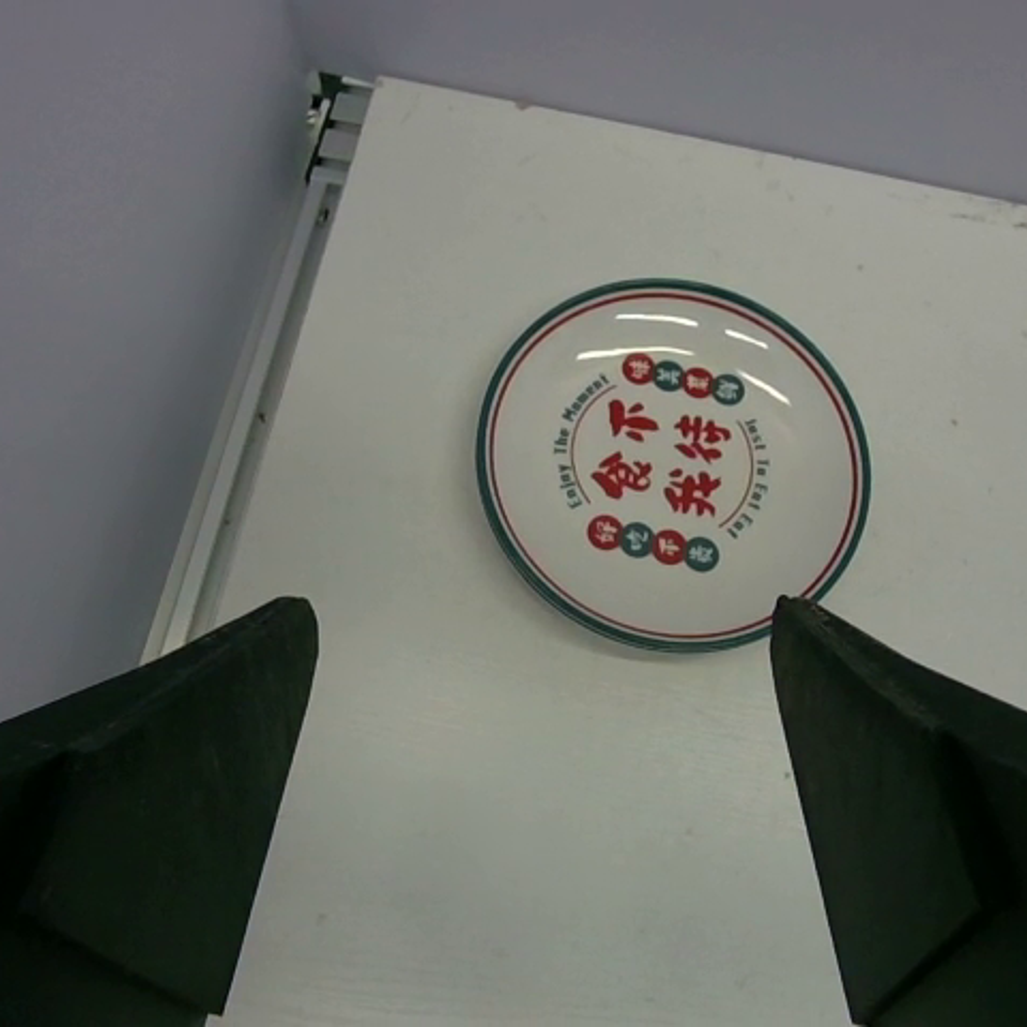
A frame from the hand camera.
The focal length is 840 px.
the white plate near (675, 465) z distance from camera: 17.0 in.
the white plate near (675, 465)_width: 7.7 in.
